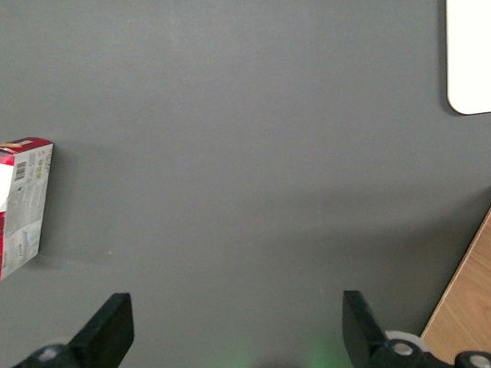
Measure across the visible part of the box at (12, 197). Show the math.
Actual span ~ 21.4 cm
Edge pixels: (1, 279), (21, 139)
Span in the image = sqrt((21 - 1)**2 + (279 - 139)**2) = 141 px
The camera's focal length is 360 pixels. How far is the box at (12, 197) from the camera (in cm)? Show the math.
Distance from the camera = focal length * actual span / span in the image = 360 * 21.4 / 141 = 54.6 cm
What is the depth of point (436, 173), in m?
0.59
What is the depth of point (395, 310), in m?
0.65
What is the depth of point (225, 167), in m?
0.60
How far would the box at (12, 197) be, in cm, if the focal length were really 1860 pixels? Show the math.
Distance from the camera = focal length * actual span / span in the image = 1860 * 21.4 / 141 = 282.3 cm
